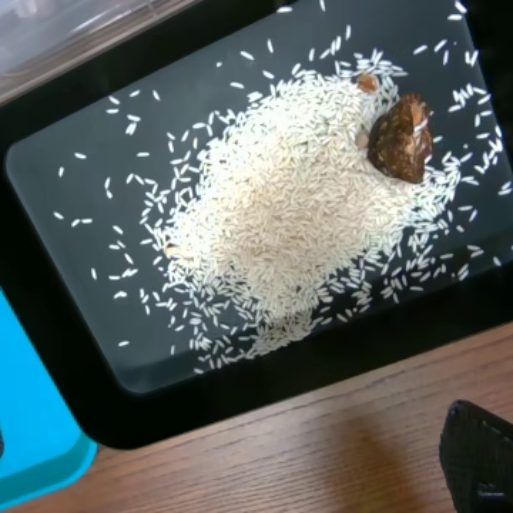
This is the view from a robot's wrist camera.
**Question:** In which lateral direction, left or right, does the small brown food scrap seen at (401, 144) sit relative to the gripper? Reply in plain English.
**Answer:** My answer: right.

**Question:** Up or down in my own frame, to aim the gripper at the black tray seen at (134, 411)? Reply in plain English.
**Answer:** It's down in the gripper's frame.

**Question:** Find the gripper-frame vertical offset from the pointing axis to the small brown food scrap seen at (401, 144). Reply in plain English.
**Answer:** Approximately 3.0 cm up.

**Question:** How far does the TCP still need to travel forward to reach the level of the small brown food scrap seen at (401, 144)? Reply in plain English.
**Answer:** Roughly 13.8 cm ahead of the tips.

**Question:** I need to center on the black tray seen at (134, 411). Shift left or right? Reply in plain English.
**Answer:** Pretty sure it's left.

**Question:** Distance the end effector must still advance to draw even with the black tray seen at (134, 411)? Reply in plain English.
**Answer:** Something like 14.1 cm.

